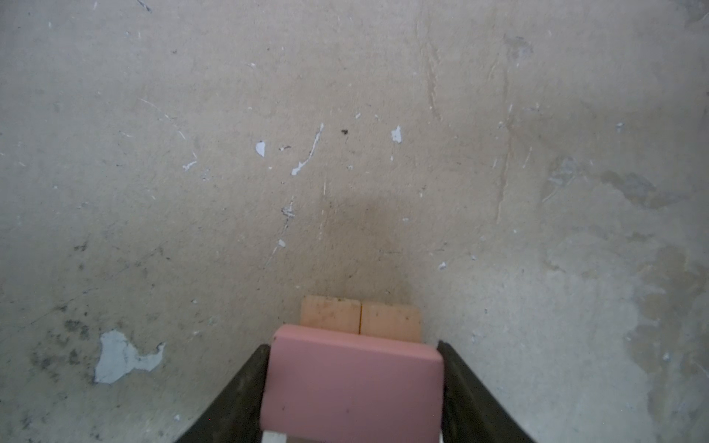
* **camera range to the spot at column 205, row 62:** 5 inches
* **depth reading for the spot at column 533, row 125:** 5 inches
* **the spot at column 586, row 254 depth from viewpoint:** 5 inches
